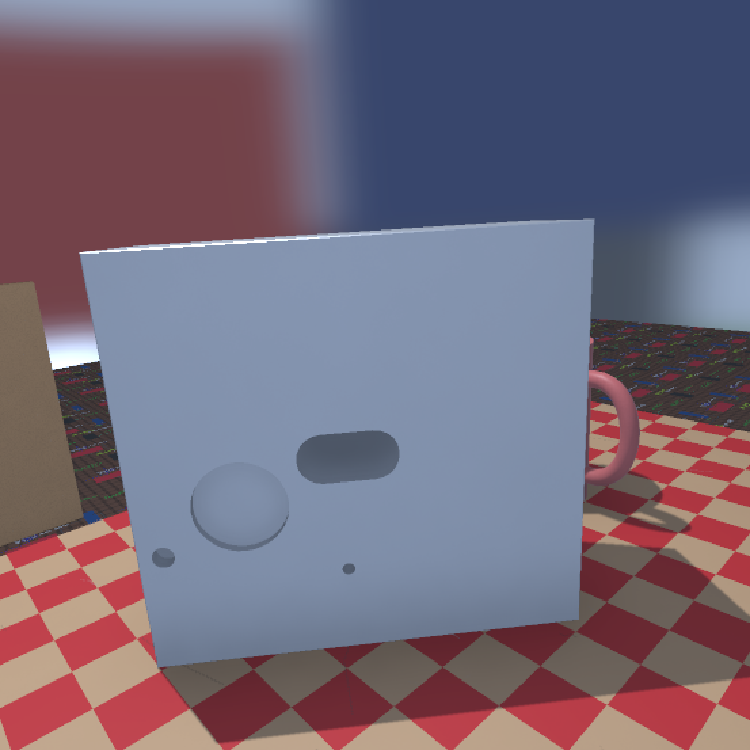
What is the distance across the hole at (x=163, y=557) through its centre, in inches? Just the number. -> 0.4
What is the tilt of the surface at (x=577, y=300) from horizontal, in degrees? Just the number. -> 90
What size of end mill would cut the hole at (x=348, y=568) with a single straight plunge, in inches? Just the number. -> 0.2
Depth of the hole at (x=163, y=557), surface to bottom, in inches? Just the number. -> 0.3
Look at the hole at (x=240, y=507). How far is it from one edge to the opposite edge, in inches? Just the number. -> 1.5
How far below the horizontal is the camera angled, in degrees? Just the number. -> 15
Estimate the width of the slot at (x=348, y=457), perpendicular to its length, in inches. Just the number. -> 0.8
